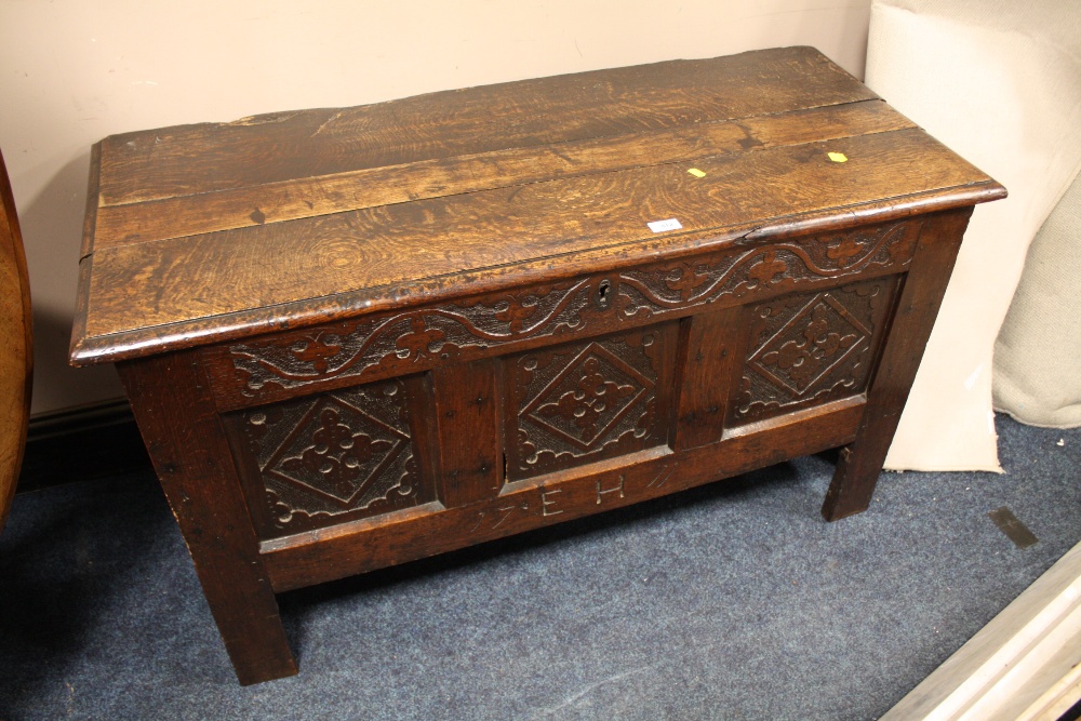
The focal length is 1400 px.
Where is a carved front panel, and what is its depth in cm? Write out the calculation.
Pixel: (330, 458)
Edges: (241, 474), (412, 443)
Size in pixels = √((412 − 241)² + (474 − 443)²) = 174 px
Real size ≈ 22.1 cm
Distance = focal length × real size / size in pixels = 1400 × 22.1 / 174 = 177.8 cm
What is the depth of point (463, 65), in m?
2.093
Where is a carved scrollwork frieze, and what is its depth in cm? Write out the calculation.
Pixel: (765, 269)
Edges: (621, 297), (915, 239)
Size in pixels = √((915 − 621)² + (297 − 239)²) = 300 px
Real size ≈ 38.3 cm
Distance = focal length × real size / size in pixels = 1400 × 38.3 / 300 = 178.7 cm
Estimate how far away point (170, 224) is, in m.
1.746
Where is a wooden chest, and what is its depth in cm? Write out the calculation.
Pixel: (512, 307)
Edges: (71, 359), (999, 197)
Size in pixels = √((999 − 71)² + (359 − 197)²) = 942 px
Real size ≈ 122.1 cm
Distance = focal length × real size / size in pixels = 1400 × 122.1 / 942 = 181.5 cm
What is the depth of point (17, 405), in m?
1.808
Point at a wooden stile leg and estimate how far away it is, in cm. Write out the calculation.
Pixel: (209, 510)
Edges: (154, 358), (270, 679)
Size in pixels = √((270 − 154)² + (679 − 358)²) = 341 px
Real size ≈ 42.5 cm
Distance = focal length × real size / size in pixels = 1400 × 42.5 / 341 = 174.5 cm
